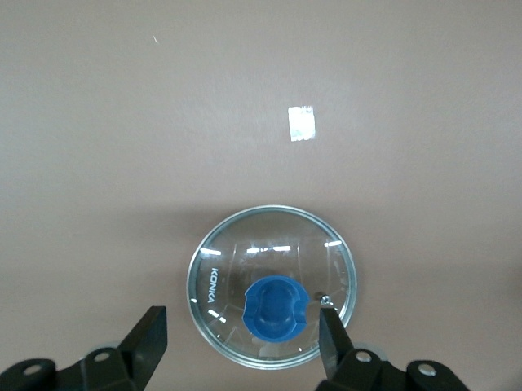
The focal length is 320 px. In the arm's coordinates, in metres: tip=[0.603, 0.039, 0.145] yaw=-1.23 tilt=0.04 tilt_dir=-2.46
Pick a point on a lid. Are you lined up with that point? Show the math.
Lid: at (236, 261)
Where the gripper would land: (251, 241)
Error right in the picture ~ -0.015 m
Error up in the picture ~ -0.019 m
Picture right, in the arm's axes = (cos(yaw), sin(yaw)) = (cos(-1.23), sin(-1.23)) = (0.334, -0.942)
Picture up, in the arm's axes = (-sin(yaw), cos(yaw)) = (0.942, 0.334)
Move = error right * picture right + error up * picture up = -0.015 * (0.334, -0.942) + (-0.019) * (0.942, 0.334) = (-0.023, 0.008) m
Goal = tip + move = (0.603, 0.039) + (-0.023, 0.008) = (0.580, 0.047) m
Distance to move = sqrt((-0.023)**2 + 0.008**2) = 0.024 m
Lined up (within 0.02 m)? 0.024 >= 0.02, so no
